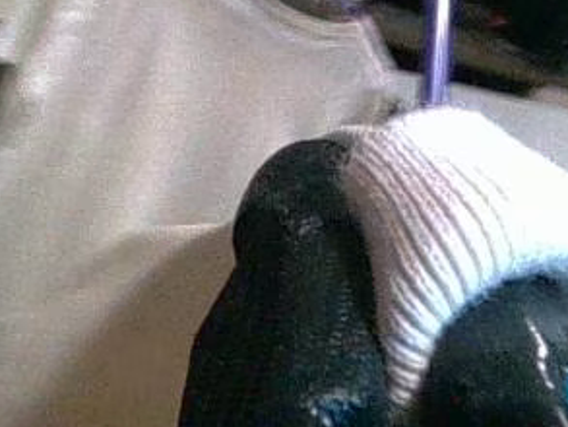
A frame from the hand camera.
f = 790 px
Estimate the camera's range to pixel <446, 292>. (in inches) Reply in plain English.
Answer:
The camera's distance to pixel <446, 292> comes out to 2.5 inches.
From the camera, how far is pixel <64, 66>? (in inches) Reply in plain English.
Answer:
From the lens, pixel <64, 66> is about 31.1 inches away.
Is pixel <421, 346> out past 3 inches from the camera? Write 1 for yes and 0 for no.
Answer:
0
